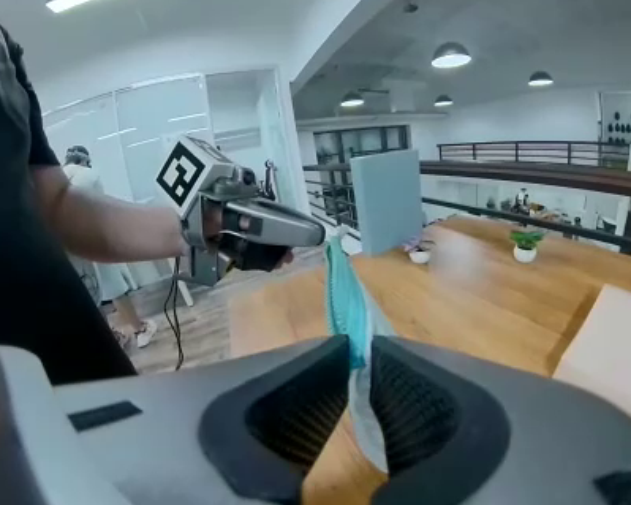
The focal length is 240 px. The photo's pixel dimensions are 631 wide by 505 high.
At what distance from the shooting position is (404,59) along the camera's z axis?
13.004 ft

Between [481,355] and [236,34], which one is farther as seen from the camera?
[236,34]

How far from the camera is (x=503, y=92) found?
3.65m

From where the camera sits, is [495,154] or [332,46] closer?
[332,46]

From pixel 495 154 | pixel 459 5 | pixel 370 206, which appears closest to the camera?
pixel 370 206

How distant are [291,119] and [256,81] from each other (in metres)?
0.80

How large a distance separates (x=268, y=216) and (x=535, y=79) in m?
5.88

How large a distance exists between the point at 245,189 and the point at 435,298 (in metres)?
0.46

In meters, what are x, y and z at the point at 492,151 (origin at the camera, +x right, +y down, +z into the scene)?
(4.753, -2.681, 4.933)

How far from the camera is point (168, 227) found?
1.000 feet

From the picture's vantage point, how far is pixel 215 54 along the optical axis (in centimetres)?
224.1

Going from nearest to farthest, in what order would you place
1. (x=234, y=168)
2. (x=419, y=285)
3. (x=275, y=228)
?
(x=275, y=228) → (x=234, y=168) → (x=419, y=285)

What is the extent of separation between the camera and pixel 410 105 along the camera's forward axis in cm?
471.6

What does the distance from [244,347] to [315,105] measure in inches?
212.32

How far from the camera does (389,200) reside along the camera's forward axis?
2.319 ft

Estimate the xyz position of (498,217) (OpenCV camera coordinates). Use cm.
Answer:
(78.5, -13.1, 82.9)

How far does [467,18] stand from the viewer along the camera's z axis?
2.24 m

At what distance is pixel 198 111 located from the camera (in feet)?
8.12

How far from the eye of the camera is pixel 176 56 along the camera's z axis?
212.1cm

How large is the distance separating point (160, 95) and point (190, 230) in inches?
123.80

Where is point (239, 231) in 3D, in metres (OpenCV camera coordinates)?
(-0.081, -0.021, 0.254)

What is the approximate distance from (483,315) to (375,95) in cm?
578.5

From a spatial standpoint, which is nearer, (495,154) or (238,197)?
(238,197)
